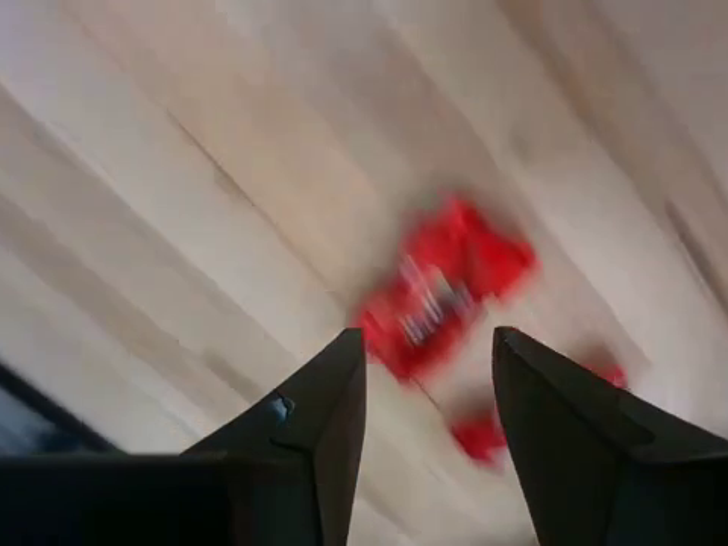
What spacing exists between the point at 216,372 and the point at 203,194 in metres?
0.097

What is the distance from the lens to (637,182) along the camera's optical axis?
178 millimetres

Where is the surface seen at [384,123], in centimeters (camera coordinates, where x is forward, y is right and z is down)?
(18.5, 0.8, -5.6)

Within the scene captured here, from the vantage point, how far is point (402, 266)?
207 mm

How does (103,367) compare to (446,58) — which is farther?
(103,367)

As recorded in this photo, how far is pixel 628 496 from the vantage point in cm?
5.6

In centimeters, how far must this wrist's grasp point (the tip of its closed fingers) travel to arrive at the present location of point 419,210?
10.1

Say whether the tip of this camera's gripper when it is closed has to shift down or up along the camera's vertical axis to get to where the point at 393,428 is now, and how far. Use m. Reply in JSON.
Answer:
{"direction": "down", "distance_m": 0.063}

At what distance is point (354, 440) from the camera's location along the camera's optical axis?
0.280 ft

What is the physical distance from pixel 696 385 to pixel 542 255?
0.100 m

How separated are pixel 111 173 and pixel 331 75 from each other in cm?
10.6

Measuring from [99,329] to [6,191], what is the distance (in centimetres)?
7.7

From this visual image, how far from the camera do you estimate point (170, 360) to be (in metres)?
0.263

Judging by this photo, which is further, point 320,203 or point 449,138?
point 320,203

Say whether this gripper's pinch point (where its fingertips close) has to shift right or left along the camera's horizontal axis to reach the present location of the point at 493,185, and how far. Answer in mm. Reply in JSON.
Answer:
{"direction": "right", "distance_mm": 33}

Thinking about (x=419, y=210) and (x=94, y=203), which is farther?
(x=94, y=203)

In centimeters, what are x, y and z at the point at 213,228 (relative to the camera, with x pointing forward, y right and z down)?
(22.0, -6.5, -2.0)

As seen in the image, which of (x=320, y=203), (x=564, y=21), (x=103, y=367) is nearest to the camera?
(x=564, y=21)

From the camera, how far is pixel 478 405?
241 mm

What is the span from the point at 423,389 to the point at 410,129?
12.6 centimetres

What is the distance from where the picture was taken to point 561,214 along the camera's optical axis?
0.189 m

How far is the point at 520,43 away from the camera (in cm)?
16.4

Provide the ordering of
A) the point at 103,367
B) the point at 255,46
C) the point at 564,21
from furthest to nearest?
1. the point at 103,367
2. the point at 255,46
3. the point at 564,21

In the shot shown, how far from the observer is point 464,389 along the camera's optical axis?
238mm

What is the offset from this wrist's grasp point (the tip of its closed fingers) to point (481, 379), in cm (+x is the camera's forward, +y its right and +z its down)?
(12.6, 3.9, 3.3)

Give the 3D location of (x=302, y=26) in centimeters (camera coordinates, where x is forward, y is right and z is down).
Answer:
(17.5, -2.1, -8.7)

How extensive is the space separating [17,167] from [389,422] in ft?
0.684
